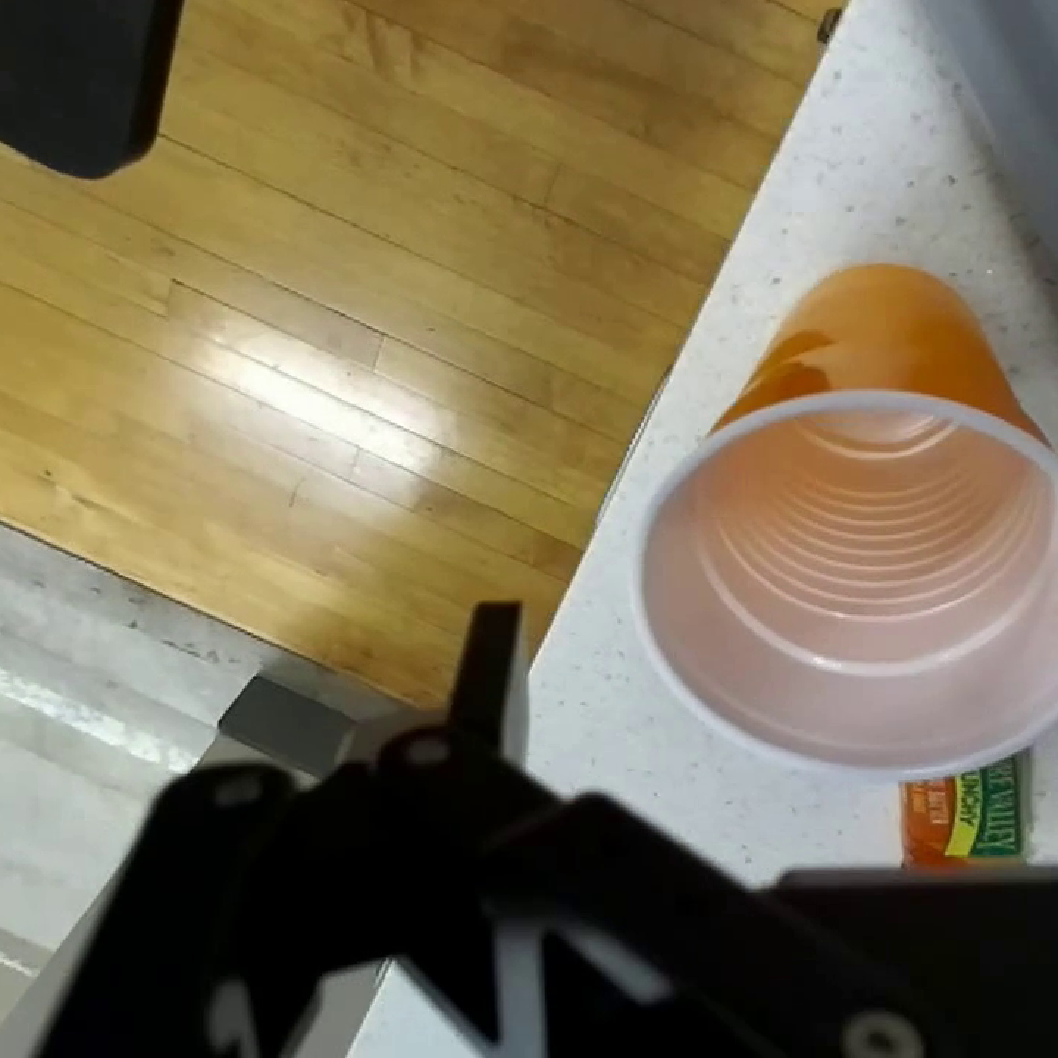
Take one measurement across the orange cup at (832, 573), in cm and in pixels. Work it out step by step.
Physical size ≈ 8.9 cm
Opposite edges: (666, 680), (1042, 438)
Apparent size = √((1042 - 666)² + (680 - 438)²) = 447 px
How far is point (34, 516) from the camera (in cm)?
161.1
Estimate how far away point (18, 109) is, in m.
0.320
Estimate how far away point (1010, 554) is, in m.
0.243
